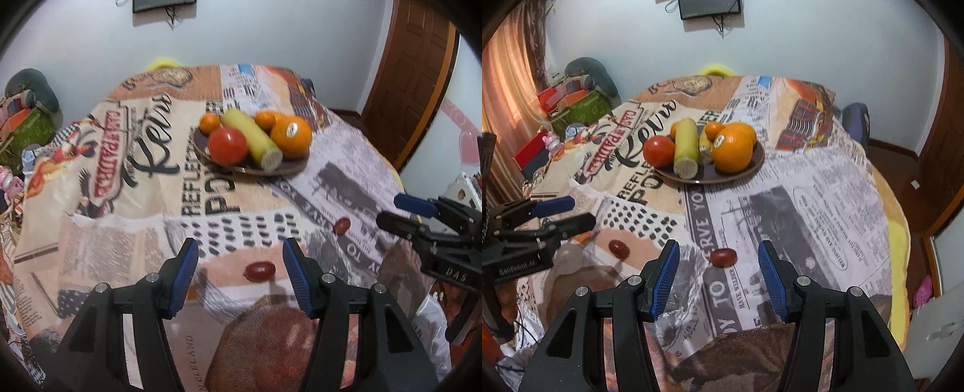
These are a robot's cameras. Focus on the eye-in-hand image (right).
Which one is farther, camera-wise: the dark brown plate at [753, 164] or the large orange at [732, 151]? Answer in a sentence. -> In terms of distance to the camera, between the dark brown plate at [753, 164] and the large orange at [732, 151] the larger belongs to the dark brown plate.
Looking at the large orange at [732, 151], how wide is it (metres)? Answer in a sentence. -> The breadth of the large orange at [732, 151] is about 0.053 metres.
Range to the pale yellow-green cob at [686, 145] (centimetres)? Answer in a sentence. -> The pale yellow-green cob at [686, 145] lies at roughly 25.2 centimetres from the camera.
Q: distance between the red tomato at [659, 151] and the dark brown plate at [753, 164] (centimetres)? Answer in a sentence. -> The straight-line distance between the red tomato at [659, 151] and the dark brown plate at [753, 164] is 14.0 centimetres.
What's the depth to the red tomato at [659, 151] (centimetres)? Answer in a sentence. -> The distance from the camera to the red tomato at [659, 151] is 24.9 centimetres.
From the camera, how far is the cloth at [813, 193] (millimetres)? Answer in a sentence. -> From the viewpoint of this photo, the cloth at [813, 193] is 241 millimetres away.
